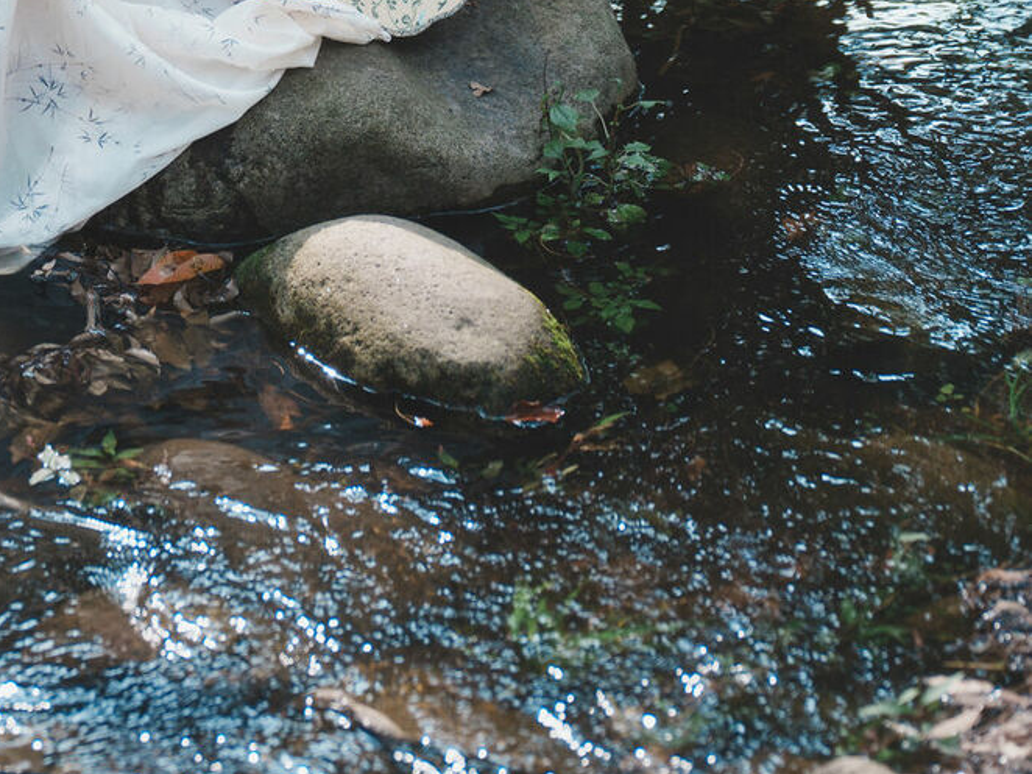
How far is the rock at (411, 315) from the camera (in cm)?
413.8
